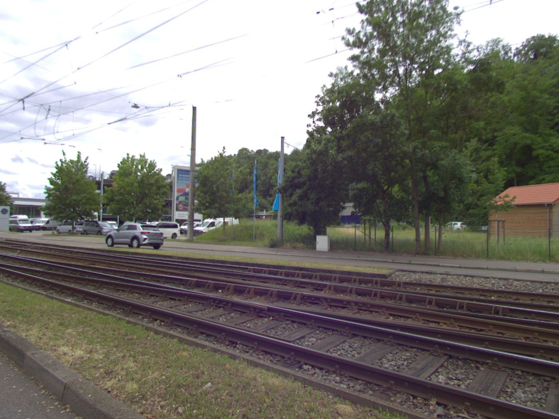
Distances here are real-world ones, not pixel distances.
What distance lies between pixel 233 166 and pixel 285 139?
16.8ft

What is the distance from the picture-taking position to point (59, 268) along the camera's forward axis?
1195 cm

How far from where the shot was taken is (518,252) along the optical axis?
19721 millimetres

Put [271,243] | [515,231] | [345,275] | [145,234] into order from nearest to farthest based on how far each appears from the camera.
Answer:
[345,275], [145,234], [271,243], [515,231]

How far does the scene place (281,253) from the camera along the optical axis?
926 inches

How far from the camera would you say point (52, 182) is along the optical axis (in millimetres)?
41983

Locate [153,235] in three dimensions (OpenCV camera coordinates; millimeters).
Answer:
(-7373, 1471, 21672)

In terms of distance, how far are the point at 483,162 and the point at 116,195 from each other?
47680mm

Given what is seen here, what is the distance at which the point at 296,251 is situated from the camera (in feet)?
81.0

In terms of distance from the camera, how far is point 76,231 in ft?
160

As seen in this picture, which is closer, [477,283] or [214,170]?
[477,283]

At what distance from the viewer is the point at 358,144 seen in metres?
21.7

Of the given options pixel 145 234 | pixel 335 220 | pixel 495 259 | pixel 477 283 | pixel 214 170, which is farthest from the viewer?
pixel 214 170

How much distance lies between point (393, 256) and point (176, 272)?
13.3 metres

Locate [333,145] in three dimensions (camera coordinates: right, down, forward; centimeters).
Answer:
(291, -341, 2069)

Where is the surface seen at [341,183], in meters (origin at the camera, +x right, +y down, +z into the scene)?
(3.77, -1.53, 23.02)

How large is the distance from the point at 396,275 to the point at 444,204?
1081 cm

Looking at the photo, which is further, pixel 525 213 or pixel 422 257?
pixel 525 213

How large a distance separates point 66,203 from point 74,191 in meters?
3.05

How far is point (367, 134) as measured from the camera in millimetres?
17750

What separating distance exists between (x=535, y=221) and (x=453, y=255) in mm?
15288

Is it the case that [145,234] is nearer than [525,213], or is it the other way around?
[145,234]

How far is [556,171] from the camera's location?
157 ft
